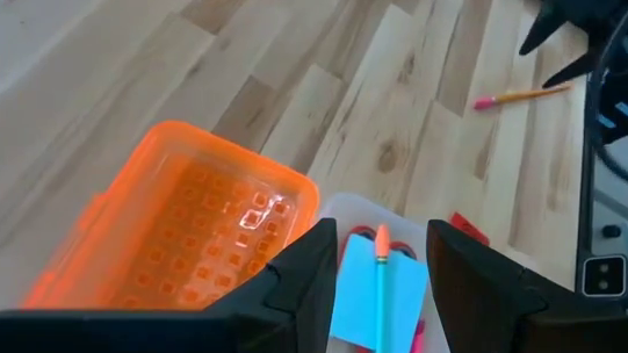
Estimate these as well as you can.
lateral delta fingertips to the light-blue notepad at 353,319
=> left: 1.1 cm
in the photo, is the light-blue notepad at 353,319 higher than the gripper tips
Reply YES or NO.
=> NO
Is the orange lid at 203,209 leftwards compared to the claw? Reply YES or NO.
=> YES
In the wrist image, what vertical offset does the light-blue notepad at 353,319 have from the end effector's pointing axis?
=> down: 14.4 cm
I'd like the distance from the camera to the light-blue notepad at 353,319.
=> 28.2 cm
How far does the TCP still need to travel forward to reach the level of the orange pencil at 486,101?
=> 36.7 cm
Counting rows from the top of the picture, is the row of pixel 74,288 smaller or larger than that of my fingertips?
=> larger
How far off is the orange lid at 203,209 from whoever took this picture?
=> 29.2 cm
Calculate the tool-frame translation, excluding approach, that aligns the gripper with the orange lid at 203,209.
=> left: 12.8 cm, down: 7.1 cm
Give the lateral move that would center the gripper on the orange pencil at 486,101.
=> right: 15.1 cm
